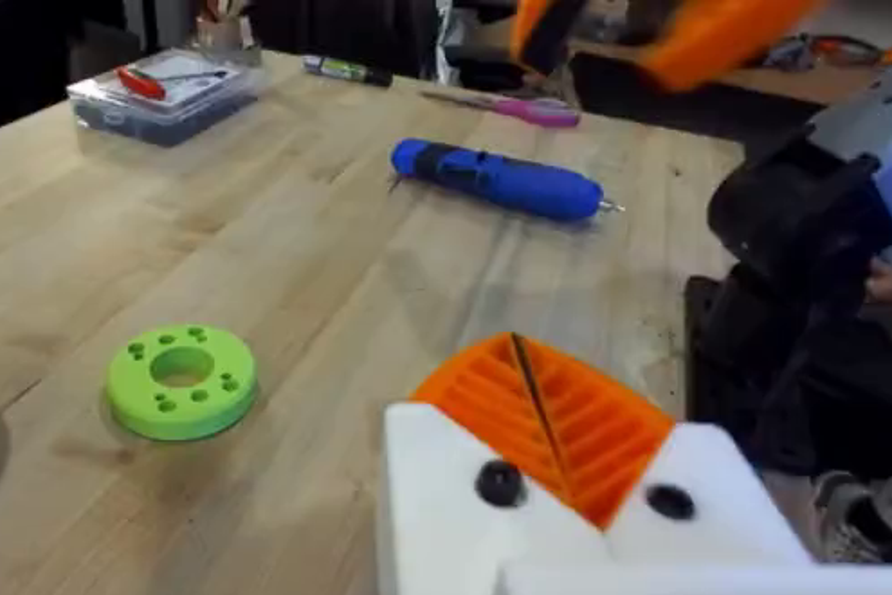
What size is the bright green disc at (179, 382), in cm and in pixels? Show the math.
True size ≈ 8.5 cm
Edges: (107, 382), (254, 382)
Apparent size = 254 − 107 = 147 px
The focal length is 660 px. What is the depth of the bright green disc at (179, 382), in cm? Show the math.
Depth = focal length × true size ÷ apparent size = 660 × 8.5 ÷ 147 = 38.2 cm
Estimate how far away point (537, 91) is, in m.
1.49
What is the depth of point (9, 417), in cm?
37.9
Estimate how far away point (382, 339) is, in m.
0.46
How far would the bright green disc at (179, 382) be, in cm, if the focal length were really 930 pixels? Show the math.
Depth = focal length × true size ÷ apparent size = 930 × 8.5 ÷ 147 = 53.8 cm
